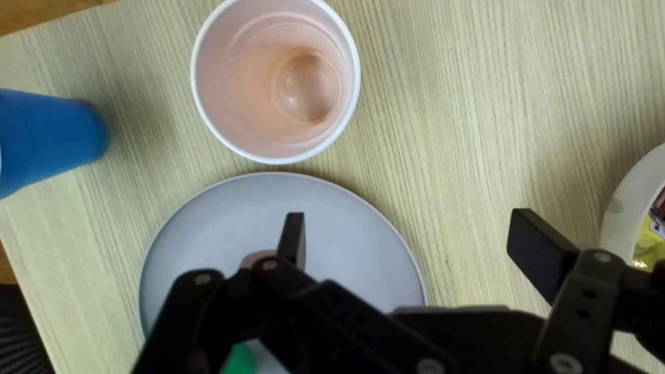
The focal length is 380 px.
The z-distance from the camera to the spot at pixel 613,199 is 0.292 m.
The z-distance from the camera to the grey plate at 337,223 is 0.332 m.
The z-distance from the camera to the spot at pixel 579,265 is 0.114 m.
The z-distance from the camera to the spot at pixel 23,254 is 0.369 m.
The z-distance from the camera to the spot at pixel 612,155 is 0.311 m.
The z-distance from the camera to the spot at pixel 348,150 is 0.325 m.
